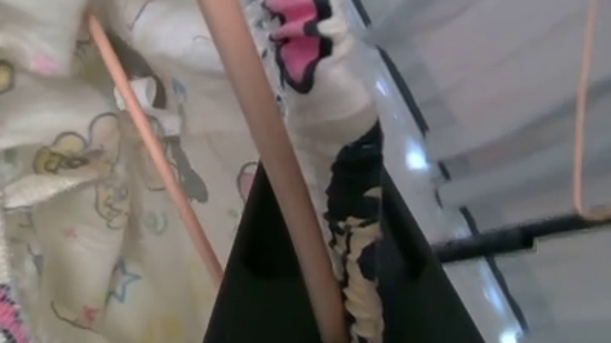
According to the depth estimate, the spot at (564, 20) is 1.2 metres from the camera.
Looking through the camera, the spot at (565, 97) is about 1.2 metres away.
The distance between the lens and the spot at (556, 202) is 1.3 metres.
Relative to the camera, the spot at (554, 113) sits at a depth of 1.3 metres.
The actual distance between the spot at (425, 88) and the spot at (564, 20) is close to 0.4 metres.
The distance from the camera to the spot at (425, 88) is 1.6 metres.
